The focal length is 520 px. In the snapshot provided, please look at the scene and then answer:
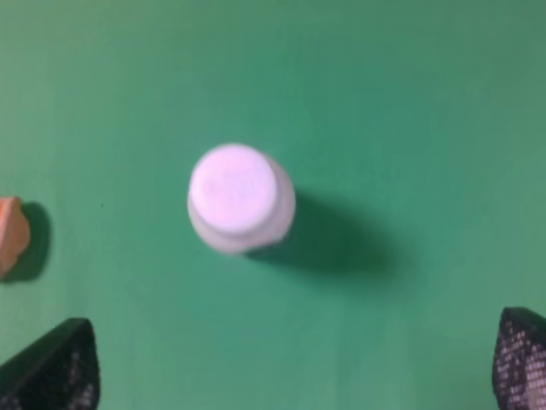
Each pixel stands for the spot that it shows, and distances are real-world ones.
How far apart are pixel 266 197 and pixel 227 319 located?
172mm

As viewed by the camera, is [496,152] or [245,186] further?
[496,152]

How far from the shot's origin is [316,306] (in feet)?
1.230

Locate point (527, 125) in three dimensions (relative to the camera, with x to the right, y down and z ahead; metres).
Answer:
(0.188, -0.060, 0.391)

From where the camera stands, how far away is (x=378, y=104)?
39.2cm

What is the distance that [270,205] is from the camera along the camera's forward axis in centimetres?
22.8

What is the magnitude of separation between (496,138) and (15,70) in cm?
36.2

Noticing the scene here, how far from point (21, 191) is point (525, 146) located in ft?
1.221

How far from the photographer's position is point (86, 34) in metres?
0.398

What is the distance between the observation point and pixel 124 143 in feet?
1.272

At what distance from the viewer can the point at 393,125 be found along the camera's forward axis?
1.280 feet

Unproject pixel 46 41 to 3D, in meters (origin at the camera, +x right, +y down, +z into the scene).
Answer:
(-0.173, -0.124, 0.397)

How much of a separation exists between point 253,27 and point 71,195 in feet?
0.608

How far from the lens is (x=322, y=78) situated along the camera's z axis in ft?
1.294

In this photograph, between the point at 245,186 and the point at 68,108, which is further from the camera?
the point at 68,108

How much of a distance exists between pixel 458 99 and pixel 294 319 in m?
0.204

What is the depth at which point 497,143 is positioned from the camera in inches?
15.33

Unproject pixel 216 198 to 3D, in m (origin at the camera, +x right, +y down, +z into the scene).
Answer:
(-0.026, -0.003, 0.227)

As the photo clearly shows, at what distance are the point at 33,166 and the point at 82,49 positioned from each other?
0.311 feet

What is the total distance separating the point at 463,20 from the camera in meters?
0.400

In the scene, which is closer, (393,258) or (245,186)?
(245,186)
